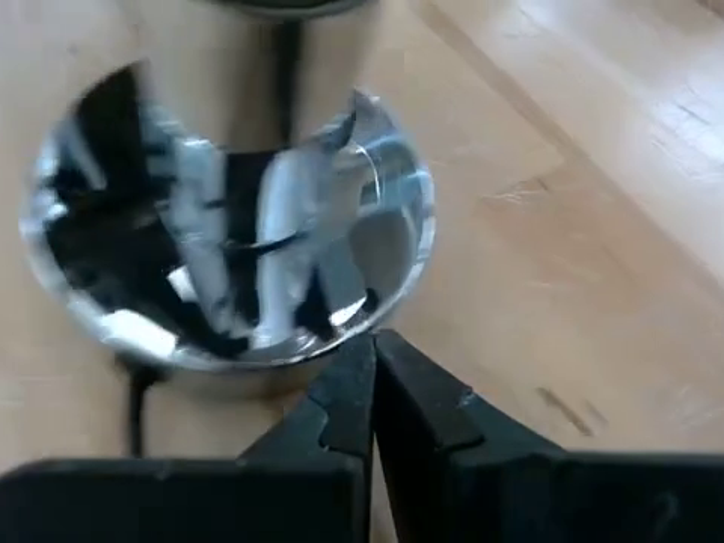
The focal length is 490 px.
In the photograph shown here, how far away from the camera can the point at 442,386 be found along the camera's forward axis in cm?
7.6

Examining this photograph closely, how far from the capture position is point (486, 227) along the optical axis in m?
0.148

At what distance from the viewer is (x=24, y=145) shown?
0.154m

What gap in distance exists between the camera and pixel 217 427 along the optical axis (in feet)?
0.367

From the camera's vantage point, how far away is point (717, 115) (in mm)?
180

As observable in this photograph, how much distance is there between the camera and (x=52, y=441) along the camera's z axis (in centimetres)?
10.7

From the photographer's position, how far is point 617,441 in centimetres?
11.1

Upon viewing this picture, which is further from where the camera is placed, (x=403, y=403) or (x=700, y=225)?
(x=700, y=225)

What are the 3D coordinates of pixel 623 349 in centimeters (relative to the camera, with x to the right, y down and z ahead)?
(6.3, 1.9, 12.2)

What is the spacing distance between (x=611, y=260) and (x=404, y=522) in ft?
0.303

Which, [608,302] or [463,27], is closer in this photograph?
[608,302]

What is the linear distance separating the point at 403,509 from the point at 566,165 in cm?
12.5

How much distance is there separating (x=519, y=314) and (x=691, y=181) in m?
0.085

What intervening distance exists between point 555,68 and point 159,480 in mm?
200

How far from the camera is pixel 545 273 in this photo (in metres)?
0.134

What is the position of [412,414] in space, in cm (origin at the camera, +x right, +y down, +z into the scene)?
(0.7, 2.1, 7.3)

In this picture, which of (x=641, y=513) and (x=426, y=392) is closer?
(x=641, y=513)
